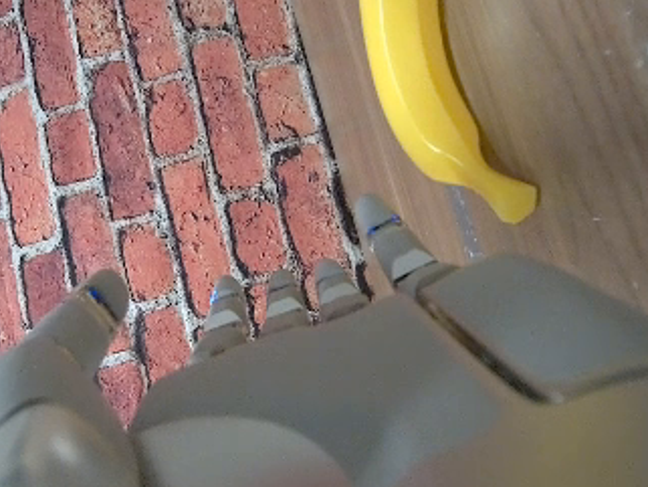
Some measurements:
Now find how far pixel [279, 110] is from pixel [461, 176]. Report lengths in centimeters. ~35.6 centimeters
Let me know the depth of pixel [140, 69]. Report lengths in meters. ~0.525 meters
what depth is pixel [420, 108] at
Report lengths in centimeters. ~23.3 centimeters
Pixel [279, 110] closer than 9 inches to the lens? No
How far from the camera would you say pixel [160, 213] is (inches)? ~20.5 inches
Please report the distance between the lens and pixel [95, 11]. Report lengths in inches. ~20.6 inches
